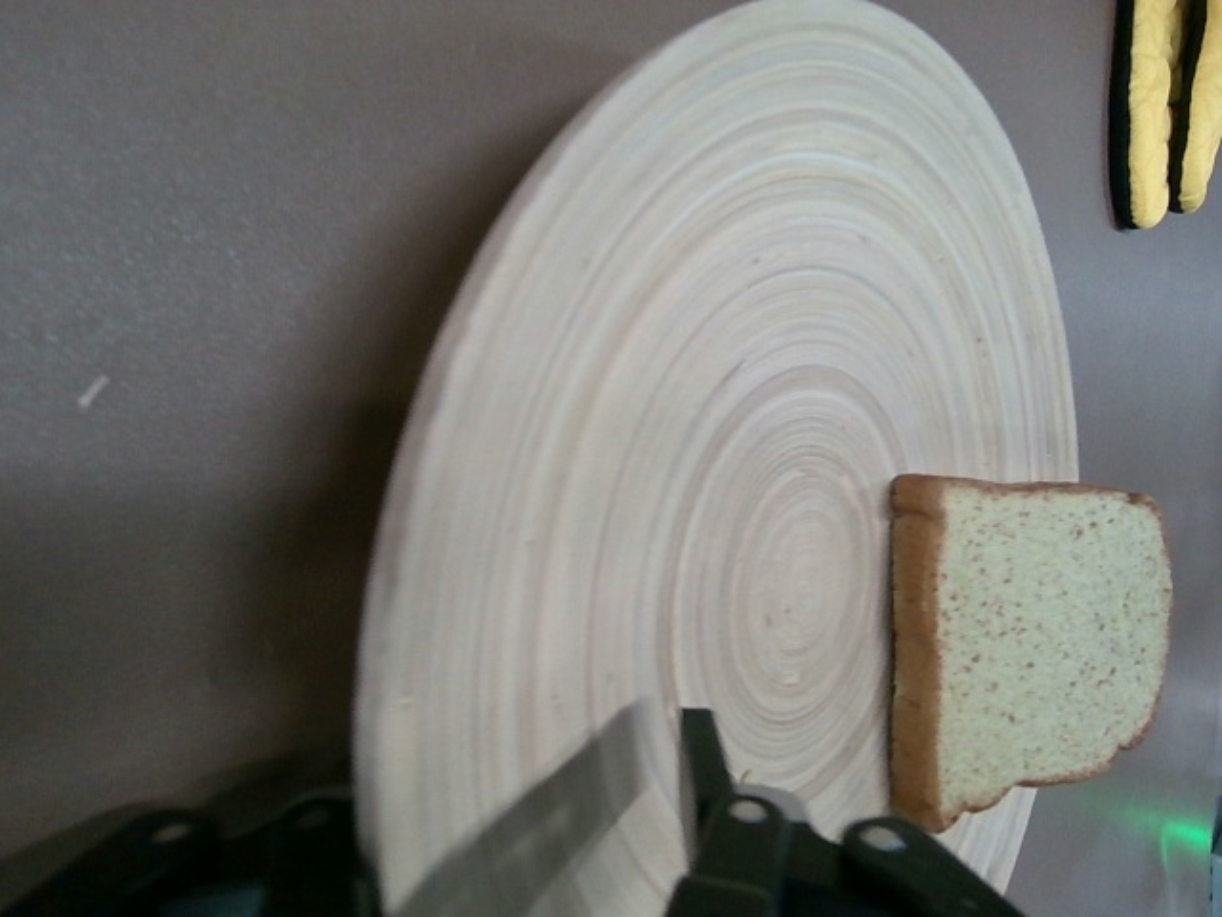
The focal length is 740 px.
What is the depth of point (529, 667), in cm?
13.5
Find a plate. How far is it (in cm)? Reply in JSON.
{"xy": [760, 295], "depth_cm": 18.6}
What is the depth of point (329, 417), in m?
0.131
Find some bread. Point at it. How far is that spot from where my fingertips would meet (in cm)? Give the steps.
Where the fingertips would meet: at (570, 746), depth ~ 16.4 cm
Bread: at (1028, 587), depth ~ 25.7 cm
Forward = object depth - fingertip depth = 25.7 - 16.4 = 9.3 cm
Right of the fingertips ~ 15.4 cm
Down from the fingertips ~ -2.0 cm
Distance = sqrt(forward**2 + right**2 + down**2) = sqrt(9.3**2 + 15.4**2 + (-2.0)**2) = 18.1 cm
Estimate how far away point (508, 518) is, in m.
0.123
